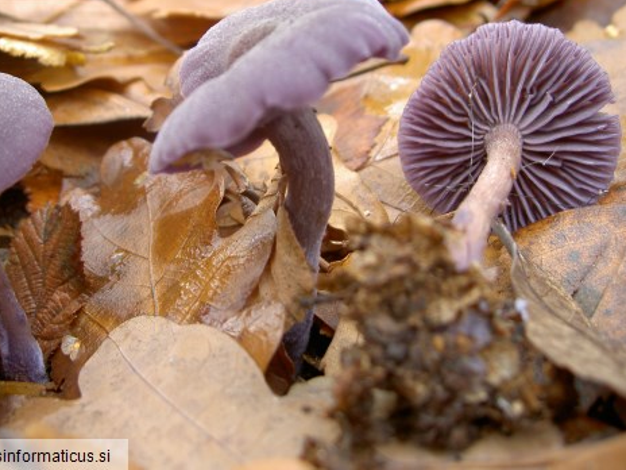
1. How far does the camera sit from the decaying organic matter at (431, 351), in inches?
5.8 inches.
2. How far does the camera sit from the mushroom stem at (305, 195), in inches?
6.9 inches.
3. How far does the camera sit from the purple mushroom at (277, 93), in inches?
5.8 inches.
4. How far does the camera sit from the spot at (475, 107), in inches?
7.8 inches.
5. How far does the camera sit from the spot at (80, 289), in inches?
7.6 inches.
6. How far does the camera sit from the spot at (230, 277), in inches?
7.0 inches.
